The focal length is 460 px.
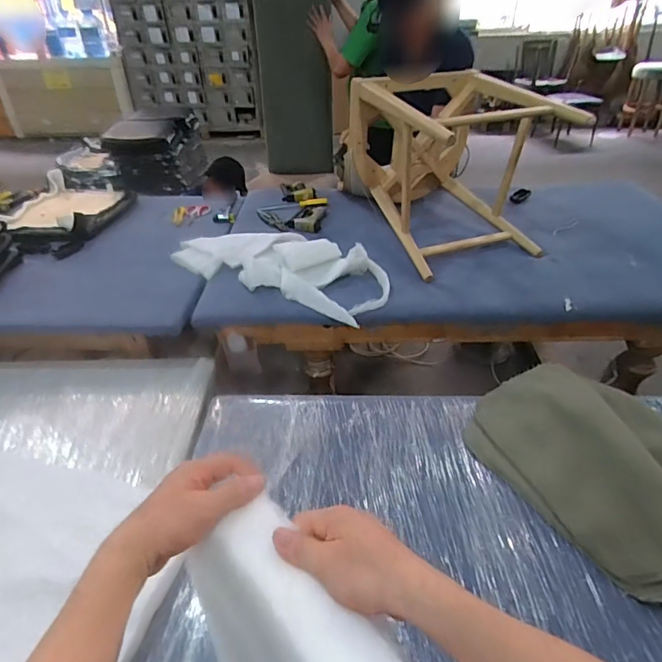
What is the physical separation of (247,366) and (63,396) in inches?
19.83

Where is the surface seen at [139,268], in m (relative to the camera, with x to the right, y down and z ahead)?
(-0.643, -0.209, 1.550)

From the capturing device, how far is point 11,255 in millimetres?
1570

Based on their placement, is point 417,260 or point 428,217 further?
point 428,217

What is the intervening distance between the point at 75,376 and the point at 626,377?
165.1 cm

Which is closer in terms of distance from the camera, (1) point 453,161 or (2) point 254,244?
(2) point 254,244

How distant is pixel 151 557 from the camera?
15.41 inches

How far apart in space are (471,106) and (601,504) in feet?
4.261

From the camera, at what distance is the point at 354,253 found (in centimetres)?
141.4

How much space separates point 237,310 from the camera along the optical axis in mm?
1357

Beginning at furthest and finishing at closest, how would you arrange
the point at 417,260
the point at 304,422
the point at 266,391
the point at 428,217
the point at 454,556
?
the point at 266,391 → the point at 428,217 → the point at 417,260 → the point at 304,422 → the point at 454,556

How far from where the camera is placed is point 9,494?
37.88 inches

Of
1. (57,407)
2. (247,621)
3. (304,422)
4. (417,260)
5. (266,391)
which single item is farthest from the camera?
(266,391)

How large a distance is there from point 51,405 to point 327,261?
2.808 ft

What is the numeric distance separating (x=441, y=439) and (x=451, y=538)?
9.67 inches

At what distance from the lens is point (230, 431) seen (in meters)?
1.107

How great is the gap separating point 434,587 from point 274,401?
846mm

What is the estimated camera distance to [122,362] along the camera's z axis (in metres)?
1.367

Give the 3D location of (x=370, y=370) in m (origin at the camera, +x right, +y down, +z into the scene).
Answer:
(0.190, 0.190, 2.204)

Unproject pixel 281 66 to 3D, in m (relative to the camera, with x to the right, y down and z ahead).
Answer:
(-0.261, -1.397, 2.441)

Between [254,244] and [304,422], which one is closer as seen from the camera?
[304,422]

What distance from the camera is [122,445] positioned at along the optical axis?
1092 mm

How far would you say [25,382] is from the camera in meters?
1.316
